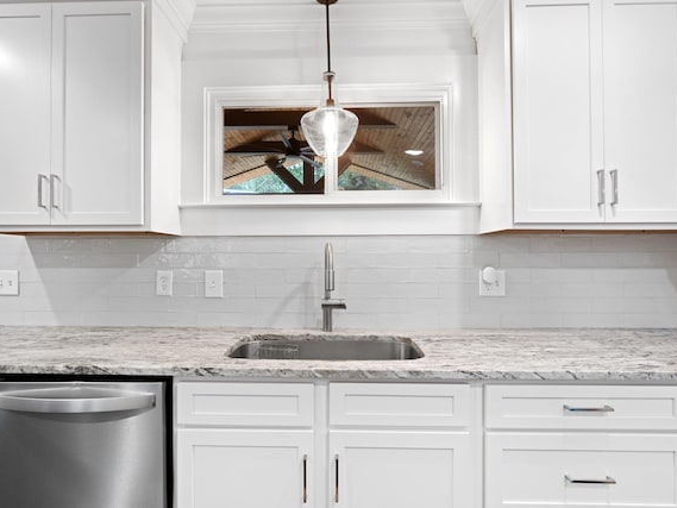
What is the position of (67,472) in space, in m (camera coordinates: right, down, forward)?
(-0.79, 0.64, 1.47)

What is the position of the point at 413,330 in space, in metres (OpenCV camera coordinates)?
(0.33, 0.34, 2.25)

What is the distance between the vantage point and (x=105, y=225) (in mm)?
1937

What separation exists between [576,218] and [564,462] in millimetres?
877

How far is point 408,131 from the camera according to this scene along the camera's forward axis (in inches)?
92.5

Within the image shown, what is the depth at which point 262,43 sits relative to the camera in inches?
91.0

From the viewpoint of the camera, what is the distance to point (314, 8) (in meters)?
2.29

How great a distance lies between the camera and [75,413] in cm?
146

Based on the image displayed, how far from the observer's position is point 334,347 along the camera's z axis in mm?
2133

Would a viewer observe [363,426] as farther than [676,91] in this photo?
No

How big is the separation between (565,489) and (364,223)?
49.8 inches

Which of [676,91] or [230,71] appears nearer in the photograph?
[676,91]

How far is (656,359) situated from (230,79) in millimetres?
2000

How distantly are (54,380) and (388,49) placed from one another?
6.13 feet

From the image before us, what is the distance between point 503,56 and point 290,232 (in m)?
1.12

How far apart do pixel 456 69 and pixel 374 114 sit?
41 centimetres

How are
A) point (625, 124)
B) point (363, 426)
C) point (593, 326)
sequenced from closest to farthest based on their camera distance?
point (363, 426), point (625, 124), point (593, 326)

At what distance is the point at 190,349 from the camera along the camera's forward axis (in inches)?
69.8

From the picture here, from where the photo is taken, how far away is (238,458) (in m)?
1.52

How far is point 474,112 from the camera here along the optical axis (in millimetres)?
2281

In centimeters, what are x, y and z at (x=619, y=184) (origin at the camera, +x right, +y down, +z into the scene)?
(104, -26, 190)

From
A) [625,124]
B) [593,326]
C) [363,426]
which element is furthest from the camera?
[593,326]

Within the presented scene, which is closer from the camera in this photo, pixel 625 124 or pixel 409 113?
pixel 625 124
